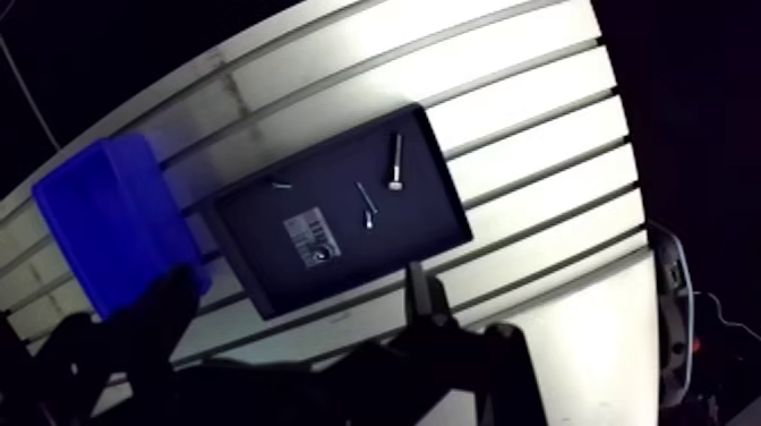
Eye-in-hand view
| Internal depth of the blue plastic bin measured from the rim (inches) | 2.9 |
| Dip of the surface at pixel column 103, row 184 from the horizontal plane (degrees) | 2 |
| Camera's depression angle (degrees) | 71 |
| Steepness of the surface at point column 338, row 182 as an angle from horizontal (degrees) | 1 |
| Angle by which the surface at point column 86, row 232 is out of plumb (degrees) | 2 |
